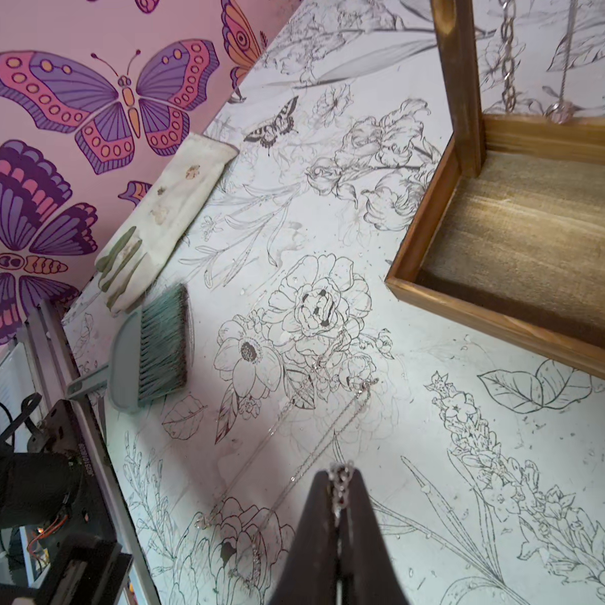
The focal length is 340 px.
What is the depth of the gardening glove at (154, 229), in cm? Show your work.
Real span ≈ 24.5 cm
Endpoints: (106, 293), (220, 142)
Apparent span = √((220 − 106)² + (293 − 142)²) = 189 px
Depth = focal length × real span / apparent span = 340 × 24.5 / 189 = 44.1 cm
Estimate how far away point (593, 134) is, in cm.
23.2
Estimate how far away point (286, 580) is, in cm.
6.2
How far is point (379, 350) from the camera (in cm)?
27.8
